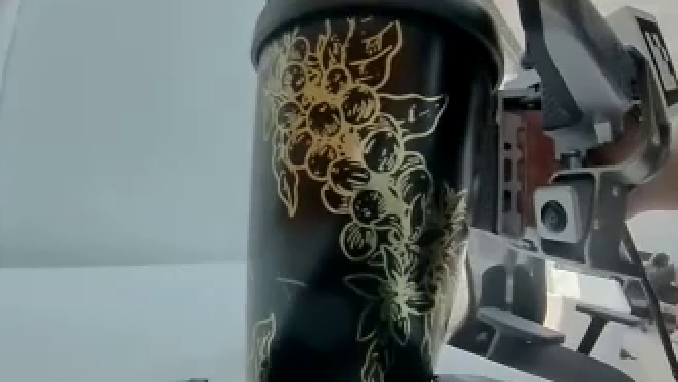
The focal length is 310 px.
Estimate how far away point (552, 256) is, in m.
0.153
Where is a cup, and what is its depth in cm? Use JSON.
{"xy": [362, 311], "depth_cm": 6.8}
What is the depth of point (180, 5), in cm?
42.8
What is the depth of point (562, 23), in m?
0.069
